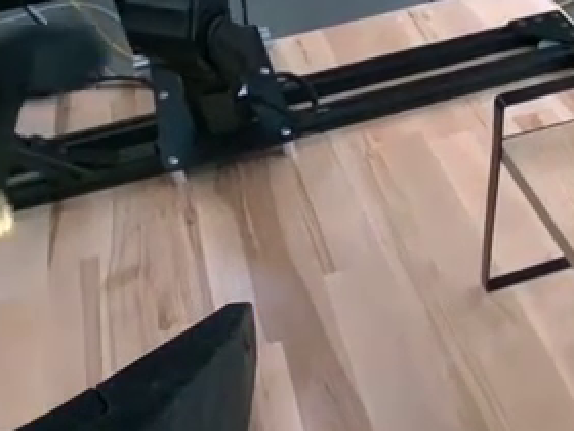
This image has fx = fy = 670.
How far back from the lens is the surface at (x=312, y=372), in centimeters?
47.5 centimeters.
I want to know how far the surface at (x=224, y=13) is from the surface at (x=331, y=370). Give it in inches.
11.8 inches.
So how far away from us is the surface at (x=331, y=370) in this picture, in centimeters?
47.3 centimeters.
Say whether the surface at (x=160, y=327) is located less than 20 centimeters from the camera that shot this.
No.
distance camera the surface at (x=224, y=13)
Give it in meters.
0.559 meters.
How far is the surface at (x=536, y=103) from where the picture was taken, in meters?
0.633 meters.
